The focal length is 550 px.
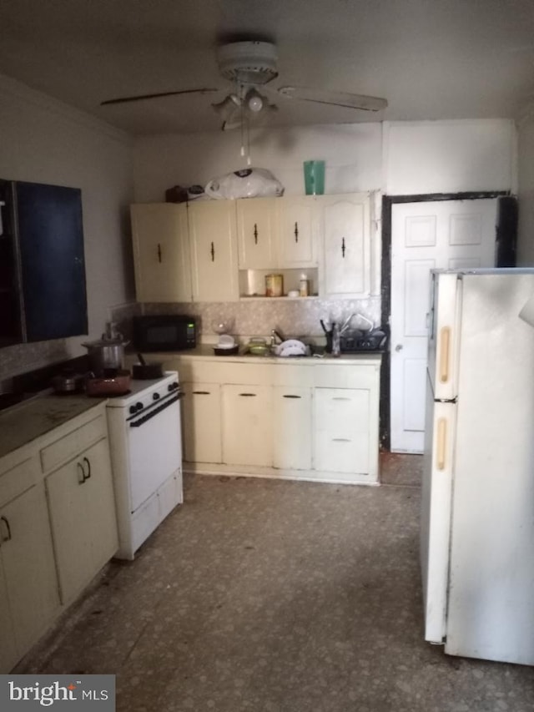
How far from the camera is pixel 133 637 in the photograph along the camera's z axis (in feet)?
8.16

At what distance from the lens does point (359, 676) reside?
2.23 meters

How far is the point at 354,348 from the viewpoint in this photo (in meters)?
4.07

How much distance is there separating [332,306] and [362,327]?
0.96 ft

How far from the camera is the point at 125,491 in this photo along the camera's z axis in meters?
2.99

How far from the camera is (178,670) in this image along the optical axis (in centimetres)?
229

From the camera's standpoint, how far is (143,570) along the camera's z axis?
9.84ft

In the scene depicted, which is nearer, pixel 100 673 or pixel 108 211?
pixel 100 673

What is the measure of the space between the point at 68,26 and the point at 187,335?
2.37 metres

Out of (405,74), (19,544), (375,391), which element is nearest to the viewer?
(19,544)

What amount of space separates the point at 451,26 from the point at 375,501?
278cm

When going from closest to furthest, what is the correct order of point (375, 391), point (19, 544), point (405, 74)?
point (19, 544) → point (405, 74) → point (375, 391)

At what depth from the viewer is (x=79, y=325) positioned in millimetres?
3141

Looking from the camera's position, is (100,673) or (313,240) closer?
(100,673)

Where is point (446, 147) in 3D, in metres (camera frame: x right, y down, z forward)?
(1.35, -1.57, 4.11)

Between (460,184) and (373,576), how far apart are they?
9.51ft

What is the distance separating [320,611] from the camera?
2639 mm

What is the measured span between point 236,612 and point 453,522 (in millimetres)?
1151

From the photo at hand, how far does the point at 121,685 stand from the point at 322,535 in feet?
4.82

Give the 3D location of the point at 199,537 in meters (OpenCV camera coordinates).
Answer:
(-0.41, 1.10, 3.33)

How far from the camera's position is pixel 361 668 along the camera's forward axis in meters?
2.27

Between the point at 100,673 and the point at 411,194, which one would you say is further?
the point at 411,194

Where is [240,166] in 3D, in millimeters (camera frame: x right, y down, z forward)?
(-211, -1524, 4391)
